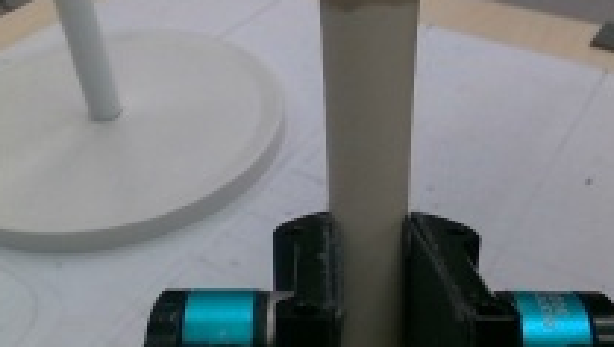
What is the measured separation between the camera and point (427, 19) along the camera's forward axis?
0.522 meters

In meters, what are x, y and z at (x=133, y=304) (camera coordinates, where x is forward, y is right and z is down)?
(0.276, -0.076, 0.058)

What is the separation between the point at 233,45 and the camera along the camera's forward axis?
436mm

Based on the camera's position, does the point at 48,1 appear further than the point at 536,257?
Yes

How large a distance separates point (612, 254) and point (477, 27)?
0.866 ft

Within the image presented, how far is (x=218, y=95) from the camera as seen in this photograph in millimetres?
389

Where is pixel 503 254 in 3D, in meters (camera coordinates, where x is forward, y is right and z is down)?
(0.294, 0.092, 0.038)

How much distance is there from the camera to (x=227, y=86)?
0.395 meters

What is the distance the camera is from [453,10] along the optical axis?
21.11 inches

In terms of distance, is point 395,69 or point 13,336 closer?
point 395,69

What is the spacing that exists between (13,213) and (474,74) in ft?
0.946

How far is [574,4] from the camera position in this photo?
79.34 inches

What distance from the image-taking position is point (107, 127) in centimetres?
36.3

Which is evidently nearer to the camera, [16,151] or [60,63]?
[16,151]

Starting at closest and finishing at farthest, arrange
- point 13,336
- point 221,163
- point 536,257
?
point 13,336 → point 536,257 → point 221,163

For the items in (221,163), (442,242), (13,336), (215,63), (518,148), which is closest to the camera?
(442,242)

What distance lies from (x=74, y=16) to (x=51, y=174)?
8.2 cm

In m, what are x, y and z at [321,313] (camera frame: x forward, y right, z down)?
(0.070, 0.002, 0.016)

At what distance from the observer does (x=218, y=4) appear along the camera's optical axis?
0.515 meters

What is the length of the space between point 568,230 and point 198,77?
0.234m

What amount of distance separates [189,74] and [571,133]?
232 mm

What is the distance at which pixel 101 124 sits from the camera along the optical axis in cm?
36.7

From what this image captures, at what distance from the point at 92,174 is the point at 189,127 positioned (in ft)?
0.200
